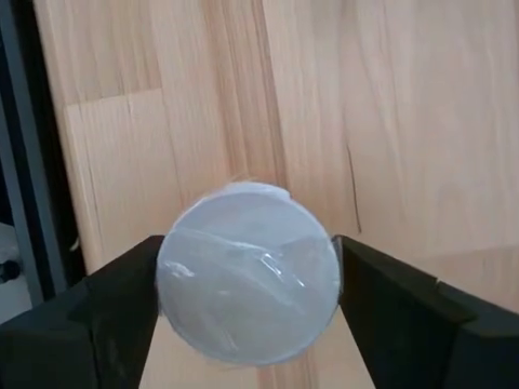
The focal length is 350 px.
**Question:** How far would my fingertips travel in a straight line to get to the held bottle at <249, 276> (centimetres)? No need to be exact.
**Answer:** That's about 2 cm.

